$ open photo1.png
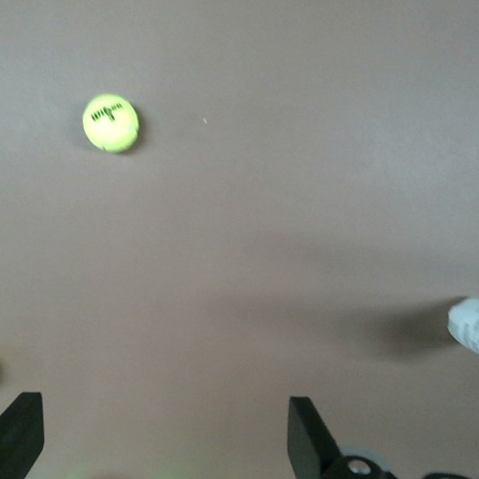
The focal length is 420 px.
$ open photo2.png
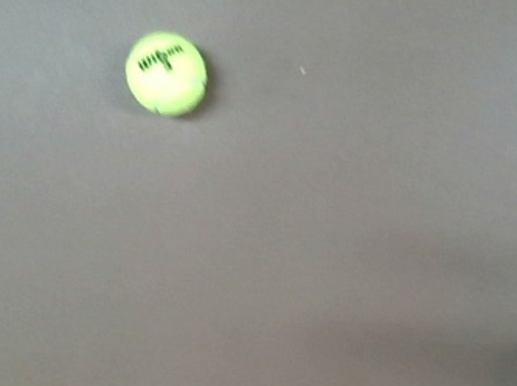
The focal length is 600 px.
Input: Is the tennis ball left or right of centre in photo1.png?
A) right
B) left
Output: B) left
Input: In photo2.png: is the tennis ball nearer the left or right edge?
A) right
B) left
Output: B) left
